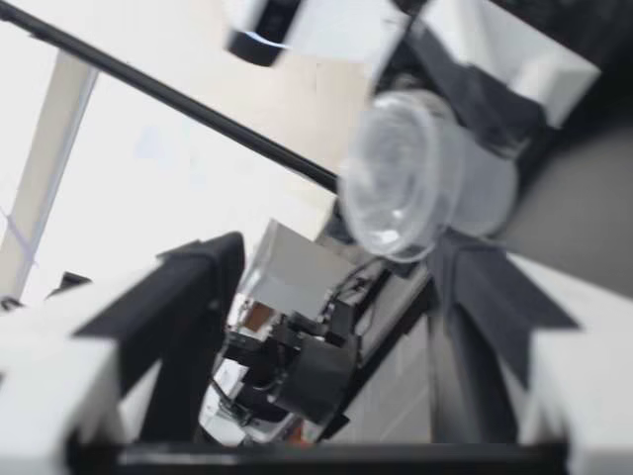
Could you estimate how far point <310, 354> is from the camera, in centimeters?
76.7 cm
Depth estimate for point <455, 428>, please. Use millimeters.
518 mm
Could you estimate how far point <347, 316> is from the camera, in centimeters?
88.0 cm
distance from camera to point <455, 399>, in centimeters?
54.5 cm
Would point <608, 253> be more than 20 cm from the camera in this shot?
yes
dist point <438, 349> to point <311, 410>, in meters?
0.208 m
